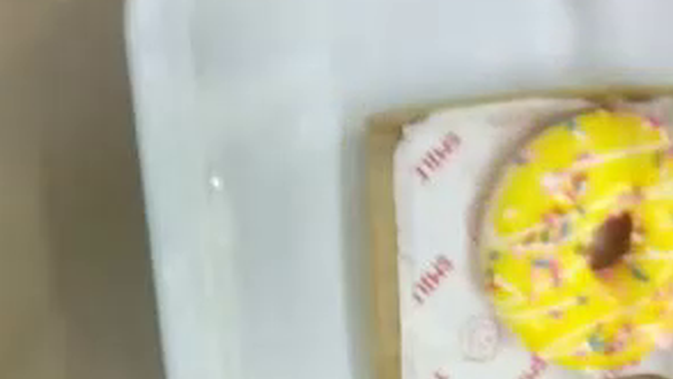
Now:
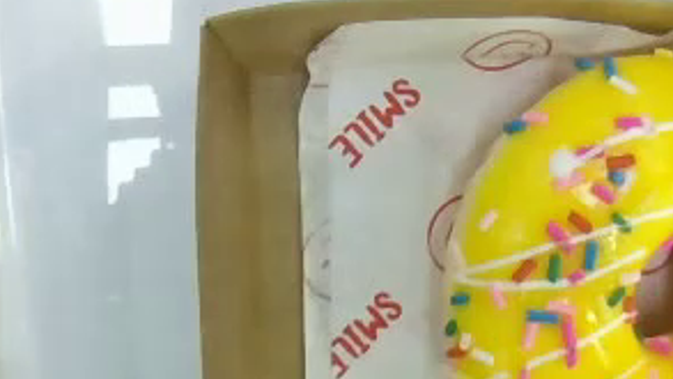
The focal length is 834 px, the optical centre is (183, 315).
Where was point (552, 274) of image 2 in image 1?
[545, 240]
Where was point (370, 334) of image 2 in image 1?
[435, 280]
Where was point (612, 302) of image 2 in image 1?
[576, 252]
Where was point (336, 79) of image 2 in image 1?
[415, 135]
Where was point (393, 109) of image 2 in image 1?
[446, 149]
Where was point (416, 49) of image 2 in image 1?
[461, 117]
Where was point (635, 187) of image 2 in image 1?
[587, 190]
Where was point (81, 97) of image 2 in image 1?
[273, 151]
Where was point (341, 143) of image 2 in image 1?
[417, 171]
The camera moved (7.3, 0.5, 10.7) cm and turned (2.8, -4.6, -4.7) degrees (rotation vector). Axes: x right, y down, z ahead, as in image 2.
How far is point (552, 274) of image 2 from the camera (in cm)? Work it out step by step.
Match in image 1: (545, 240)
Lens distortion: too large to triangulate
Depth ≈ 13.6 cm
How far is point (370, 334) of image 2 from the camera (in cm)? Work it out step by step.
Match in image 1: (435, 280)
Lens distortion: too large to triangulate
Depth ≈ 17.1 cm
